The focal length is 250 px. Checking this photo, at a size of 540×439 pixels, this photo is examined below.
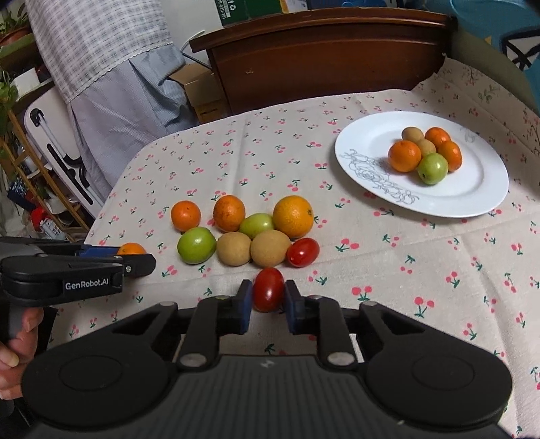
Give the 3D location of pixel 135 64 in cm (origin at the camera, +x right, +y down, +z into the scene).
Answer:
(-32.9, -40.6, 46.8)

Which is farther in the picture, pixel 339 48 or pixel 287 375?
pixel 339 48

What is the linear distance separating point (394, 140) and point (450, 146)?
0.079m

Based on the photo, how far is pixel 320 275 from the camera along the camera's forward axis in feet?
0.571

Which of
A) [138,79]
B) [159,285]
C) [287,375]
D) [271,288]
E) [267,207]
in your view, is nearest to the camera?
[287,375]

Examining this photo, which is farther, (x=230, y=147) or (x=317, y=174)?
(x=230, y=147)

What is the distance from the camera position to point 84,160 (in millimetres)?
606

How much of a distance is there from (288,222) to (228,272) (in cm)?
6.2

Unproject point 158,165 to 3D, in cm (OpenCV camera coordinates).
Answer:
(-17.1, -9.6, 36.2)

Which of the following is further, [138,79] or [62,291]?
[138,79]

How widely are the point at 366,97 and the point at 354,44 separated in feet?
0.339

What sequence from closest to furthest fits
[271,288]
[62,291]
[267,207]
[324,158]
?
[62,291], [271,288], [267,207], [324,158]

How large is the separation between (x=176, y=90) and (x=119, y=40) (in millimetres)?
221

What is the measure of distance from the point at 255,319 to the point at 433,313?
0.120 m

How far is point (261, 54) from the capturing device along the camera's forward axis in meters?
0.376

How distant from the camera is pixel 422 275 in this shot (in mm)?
150

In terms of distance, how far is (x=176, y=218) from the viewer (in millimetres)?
229

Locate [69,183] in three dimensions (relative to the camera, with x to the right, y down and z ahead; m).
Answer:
(-0.670, -0.146, 0.651)

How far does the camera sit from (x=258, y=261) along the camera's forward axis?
0.597 feet

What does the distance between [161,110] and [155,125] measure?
0.168ft

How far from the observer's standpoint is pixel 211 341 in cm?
6.6

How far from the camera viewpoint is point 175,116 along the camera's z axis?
0.608m

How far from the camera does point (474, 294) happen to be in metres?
0.125
